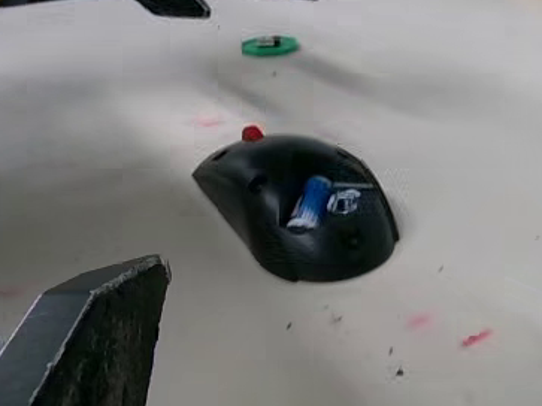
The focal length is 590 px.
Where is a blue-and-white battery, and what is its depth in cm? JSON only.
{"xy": [311, 206], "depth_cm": 21.9}
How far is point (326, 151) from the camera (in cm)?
24.4
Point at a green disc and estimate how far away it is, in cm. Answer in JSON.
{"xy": [265, 45], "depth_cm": 47.6}
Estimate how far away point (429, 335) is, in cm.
18.8
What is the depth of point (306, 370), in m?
0.178
